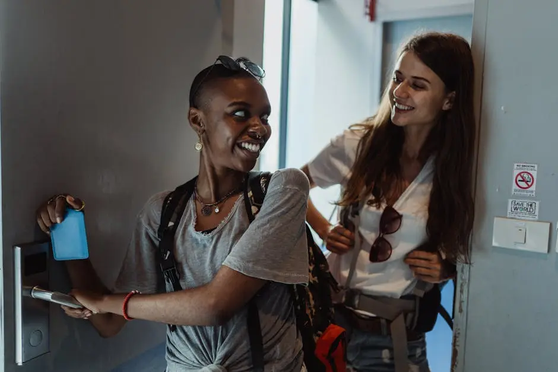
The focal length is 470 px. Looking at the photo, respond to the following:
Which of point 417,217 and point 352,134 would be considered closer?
point 417,217

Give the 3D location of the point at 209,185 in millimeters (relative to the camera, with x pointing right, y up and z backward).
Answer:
(-154, 1, -1049)

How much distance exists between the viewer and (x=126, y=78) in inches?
45.9

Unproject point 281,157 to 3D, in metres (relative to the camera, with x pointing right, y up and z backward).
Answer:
(0.01, 0.16, -2.67)

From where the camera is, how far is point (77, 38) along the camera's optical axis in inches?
40.5

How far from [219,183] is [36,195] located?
0.38 m

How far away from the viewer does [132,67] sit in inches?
46.3

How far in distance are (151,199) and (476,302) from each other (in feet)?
2.79

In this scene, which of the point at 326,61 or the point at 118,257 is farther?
the point at 326,61

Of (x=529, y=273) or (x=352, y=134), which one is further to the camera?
(x=352, y=134)

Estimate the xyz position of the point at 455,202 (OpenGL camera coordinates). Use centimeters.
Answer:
(45, -4, -121)

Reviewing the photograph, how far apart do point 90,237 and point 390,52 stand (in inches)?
72.1

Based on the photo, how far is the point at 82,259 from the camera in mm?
1067

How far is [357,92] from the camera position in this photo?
8.14 ft

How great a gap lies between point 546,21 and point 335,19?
5.12 ft

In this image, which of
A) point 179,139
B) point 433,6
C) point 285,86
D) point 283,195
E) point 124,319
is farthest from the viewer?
point 285,86

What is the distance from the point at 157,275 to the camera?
106 cm

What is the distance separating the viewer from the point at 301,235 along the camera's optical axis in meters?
0.95

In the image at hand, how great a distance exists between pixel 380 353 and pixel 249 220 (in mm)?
689

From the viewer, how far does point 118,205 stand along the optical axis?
1191mm

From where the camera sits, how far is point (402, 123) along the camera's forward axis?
50.8 inches

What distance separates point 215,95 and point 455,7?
164 centimetres

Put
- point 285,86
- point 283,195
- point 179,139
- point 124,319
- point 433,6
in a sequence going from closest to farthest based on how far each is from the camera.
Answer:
point 283,195 → point 124,319 → point 179,139 → point 433,6 → point 285,86
